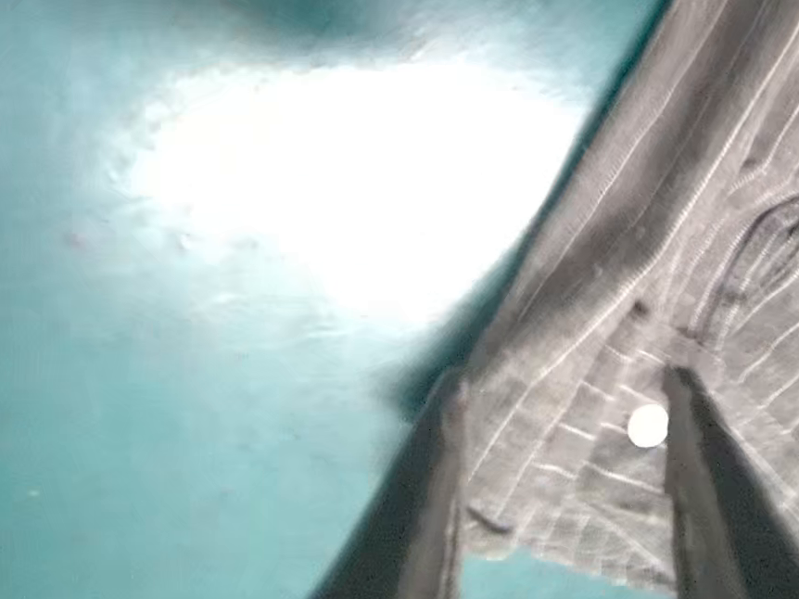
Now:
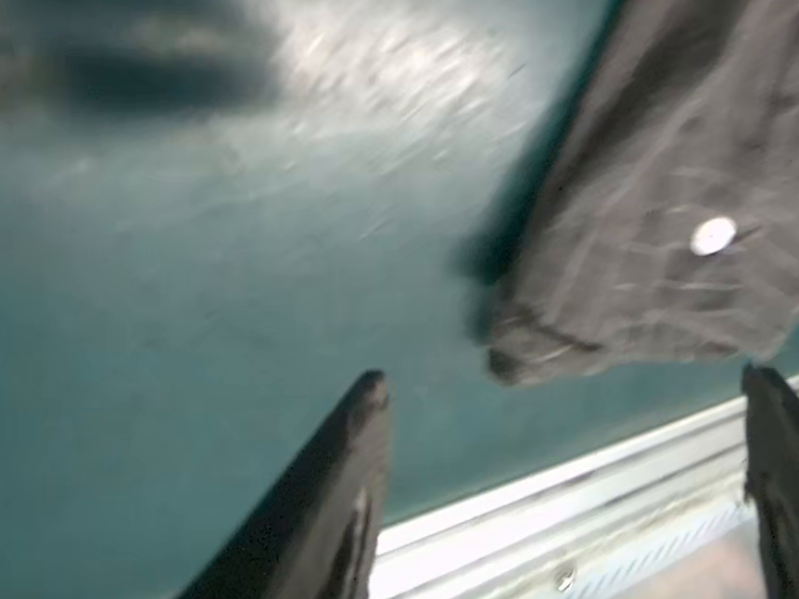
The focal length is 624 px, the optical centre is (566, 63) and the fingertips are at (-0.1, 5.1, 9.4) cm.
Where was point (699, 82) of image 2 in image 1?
[643, 265]
